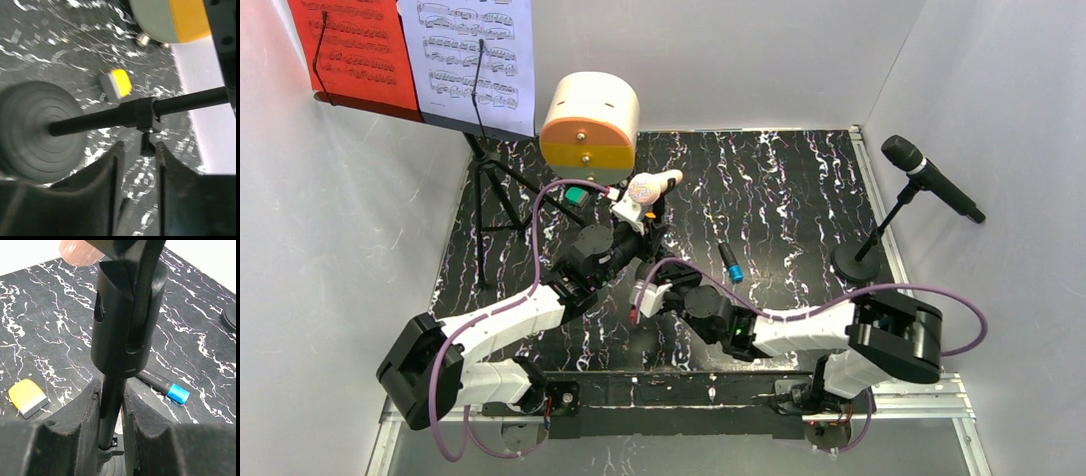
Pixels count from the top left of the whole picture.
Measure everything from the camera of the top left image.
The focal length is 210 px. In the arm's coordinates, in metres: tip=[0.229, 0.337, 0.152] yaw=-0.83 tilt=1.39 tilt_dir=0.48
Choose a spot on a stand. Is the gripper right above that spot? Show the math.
Stand: at (89, 118)
Going straight down, the gripper lands at: (34, 165)
Error right in the picture ≈ 0.001 m
Error up in the picture ≈ 0.035 m
Picture right, in the arm's axes = (cos(yaw), sin(yaw)) = (cos(-0.83), sin(-0.83)) = (0.675, -0.738)
Picture up, in the arm's axes = (-sin(yaw), cos(yaw)) = (0.738, 0.675)
Move = error right · picture right + error up · picture up = 0.001 · (0.675, -0.738) + 0.035 · (0.738, 0.675) = (0.027, 0.023) m
New position = tip + move = (0.229, 0.337) + (0.027, 0.023) = (0.256, 0.360) m
Length of the move = √(0.027² + 0.023²) = 0.035 m
Lined up (within 0.02 m)? 0.035 ≥ 0.02, so no
